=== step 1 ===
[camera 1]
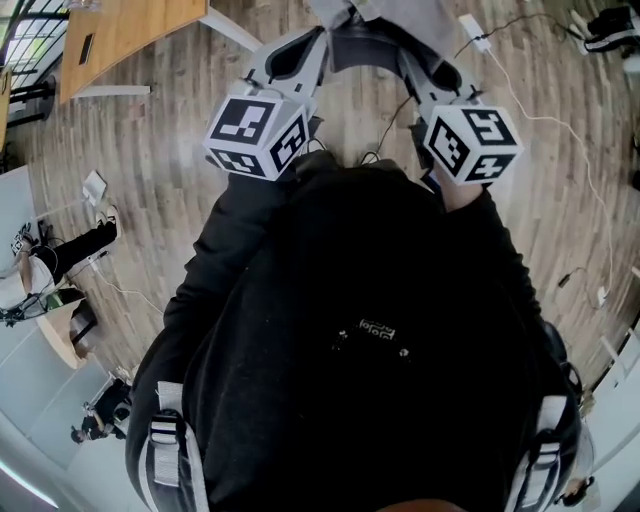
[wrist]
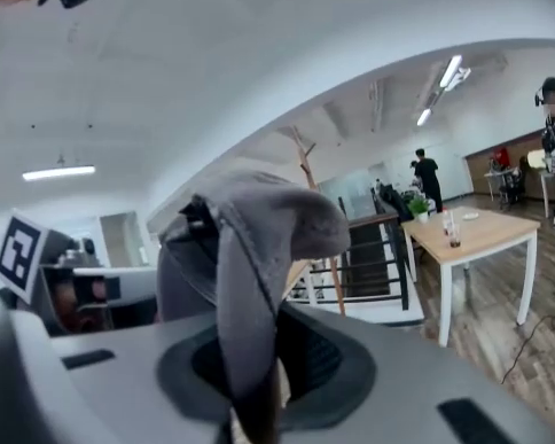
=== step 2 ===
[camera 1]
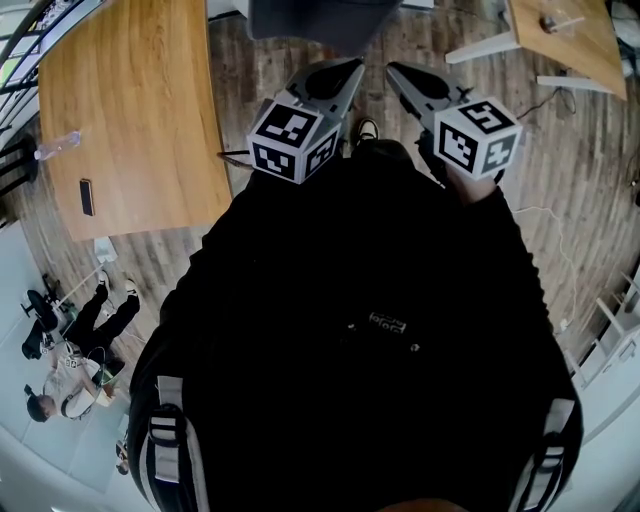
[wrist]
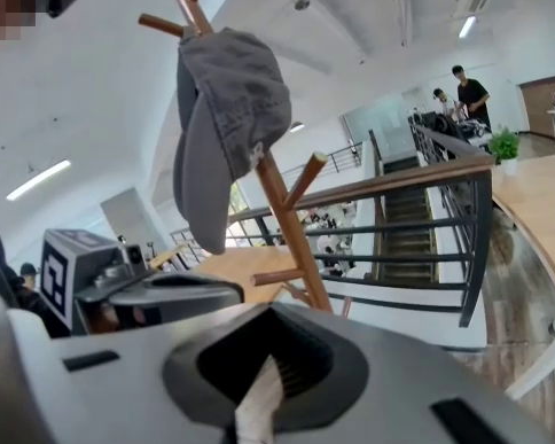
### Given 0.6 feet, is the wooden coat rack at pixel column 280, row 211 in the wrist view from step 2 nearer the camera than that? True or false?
false

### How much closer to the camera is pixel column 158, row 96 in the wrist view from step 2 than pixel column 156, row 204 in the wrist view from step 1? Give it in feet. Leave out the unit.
5.9

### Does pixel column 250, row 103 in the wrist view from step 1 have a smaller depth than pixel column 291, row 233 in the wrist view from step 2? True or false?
false

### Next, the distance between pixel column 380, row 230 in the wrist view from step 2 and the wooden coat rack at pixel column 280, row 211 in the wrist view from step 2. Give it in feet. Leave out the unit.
2.2

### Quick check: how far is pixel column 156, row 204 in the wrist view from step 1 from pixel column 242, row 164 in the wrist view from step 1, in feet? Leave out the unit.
9.4

